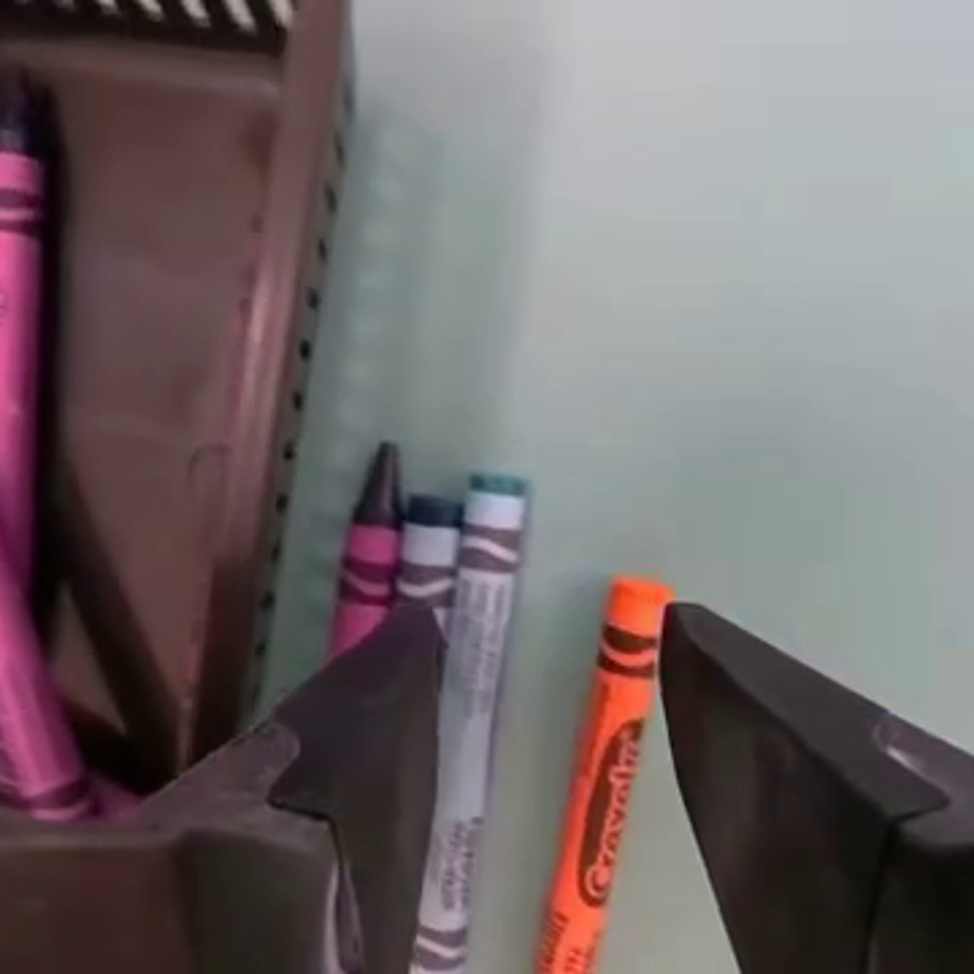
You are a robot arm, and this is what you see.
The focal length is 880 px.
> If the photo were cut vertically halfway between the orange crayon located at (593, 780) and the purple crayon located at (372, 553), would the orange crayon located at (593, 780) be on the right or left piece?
right
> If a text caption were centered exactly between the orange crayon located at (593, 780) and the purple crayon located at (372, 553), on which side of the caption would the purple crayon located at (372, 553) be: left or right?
left
